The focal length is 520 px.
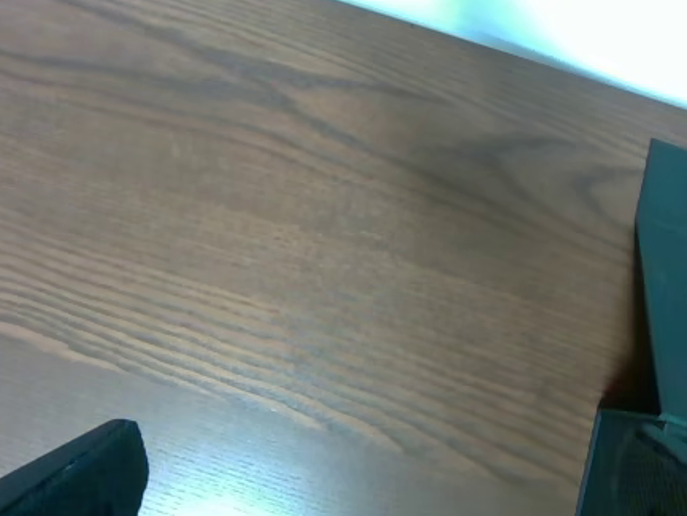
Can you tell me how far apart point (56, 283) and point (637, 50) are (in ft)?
1.668

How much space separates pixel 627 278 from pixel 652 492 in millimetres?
387

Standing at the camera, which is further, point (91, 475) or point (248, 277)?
point (248, 277)

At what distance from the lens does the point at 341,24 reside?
458 mm

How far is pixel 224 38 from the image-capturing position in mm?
453

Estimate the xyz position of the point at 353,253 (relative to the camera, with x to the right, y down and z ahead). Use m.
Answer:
(0.008, -0.004, 0.417)

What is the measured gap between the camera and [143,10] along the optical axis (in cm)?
45.6

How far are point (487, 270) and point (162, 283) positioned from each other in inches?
10.17

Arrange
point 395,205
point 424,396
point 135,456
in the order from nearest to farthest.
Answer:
point 135,456 < point 424,396 < point 395,205

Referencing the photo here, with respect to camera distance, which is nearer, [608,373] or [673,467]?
[673,467]

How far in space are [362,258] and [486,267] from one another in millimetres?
102

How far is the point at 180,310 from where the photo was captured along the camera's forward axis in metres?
0.405

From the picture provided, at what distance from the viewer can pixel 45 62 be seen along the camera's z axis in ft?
1.456

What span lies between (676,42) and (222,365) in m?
0.446

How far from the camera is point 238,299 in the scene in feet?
1.336

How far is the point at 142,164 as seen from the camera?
1.403ft

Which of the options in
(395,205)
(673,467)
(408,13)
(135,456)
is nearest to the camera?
(673,467)

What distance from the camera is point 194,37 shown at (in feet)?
1.484

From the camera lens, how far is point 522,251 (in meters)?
0.420

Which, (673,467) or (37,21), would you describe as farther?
(37,21)

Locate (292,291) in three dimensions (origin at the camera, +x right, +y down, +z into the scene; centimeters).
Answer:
(-3.9, 2.6, 41.0)

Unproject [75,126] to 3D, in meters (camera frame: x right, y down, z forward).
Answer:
(-0.217, -0.107, 0.433)

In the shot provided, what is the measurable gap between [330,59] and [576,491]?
407mm
